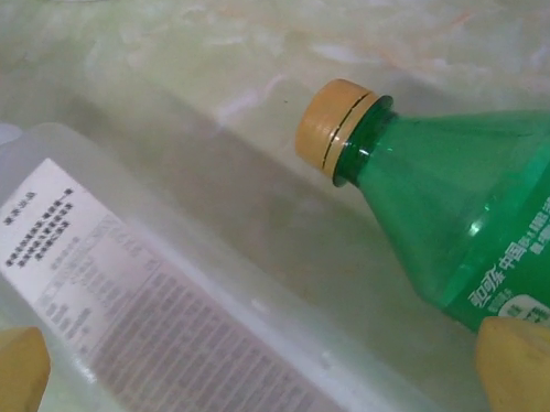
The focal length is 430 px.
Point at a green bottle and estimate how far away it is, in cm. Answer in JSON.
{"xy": [485, 202], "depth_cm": 9.6}
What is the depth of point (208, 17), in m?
0.21
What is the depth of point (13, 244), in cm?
12.2
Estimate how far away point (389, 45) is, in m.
0.18
